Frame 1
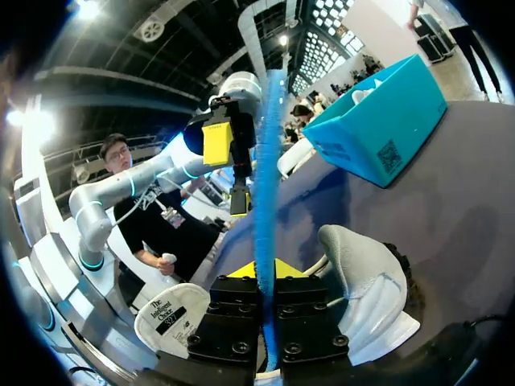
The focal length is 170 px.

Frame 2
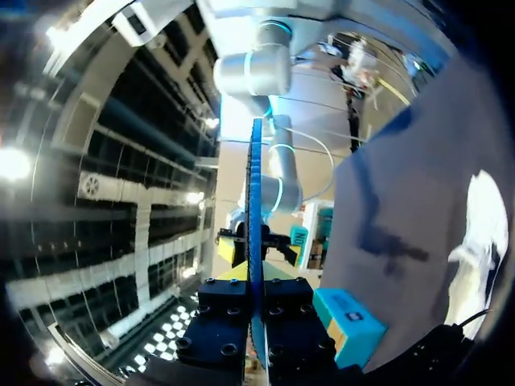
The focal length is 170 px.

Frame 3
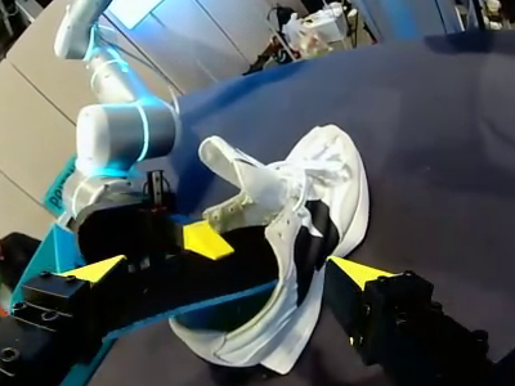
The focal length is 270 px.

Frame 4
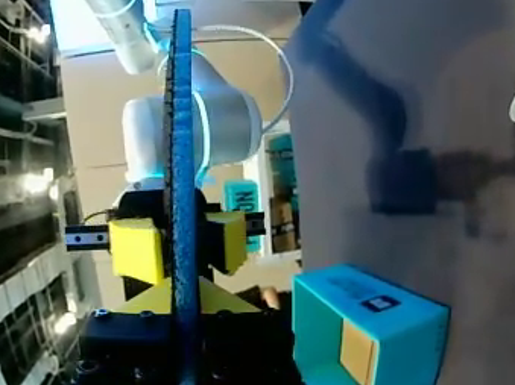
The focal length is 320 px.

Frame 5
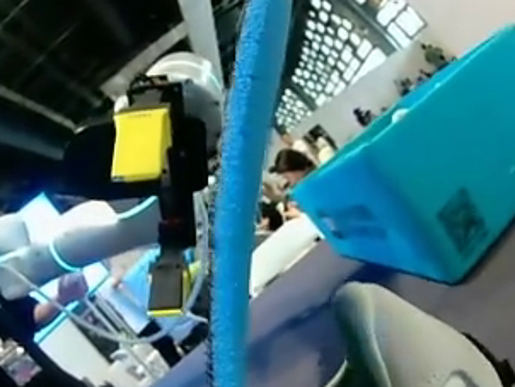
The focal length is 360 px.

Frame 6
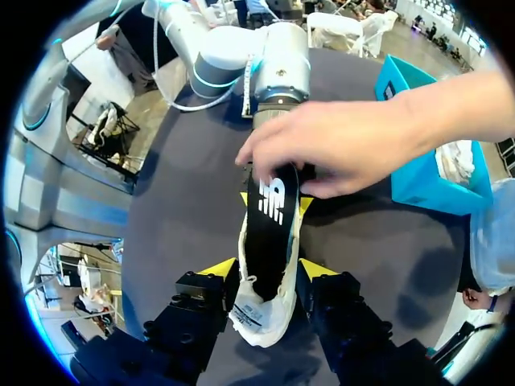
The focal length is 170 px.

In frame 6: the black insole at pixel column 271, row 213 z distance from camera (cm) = 19.8
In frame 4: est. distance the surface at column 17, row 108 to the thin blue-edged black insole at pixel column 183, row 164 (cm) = 651.3
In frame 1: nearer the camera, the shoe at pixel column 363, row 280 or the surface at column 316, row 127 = shoe at pixel column 363, row 280
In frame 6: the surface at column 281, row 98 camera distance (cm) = 23.1
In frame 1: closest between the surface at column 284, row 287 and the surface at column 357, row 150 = surface at column 284, row 287
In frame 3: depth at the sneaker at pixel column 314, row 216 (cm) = 24.3
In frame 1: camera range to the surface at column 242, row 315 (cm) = 6.3
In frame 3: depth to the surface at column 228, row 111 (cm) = 65.0
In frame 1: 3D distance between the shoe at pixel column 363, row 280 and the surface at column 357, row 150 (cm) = 22.6
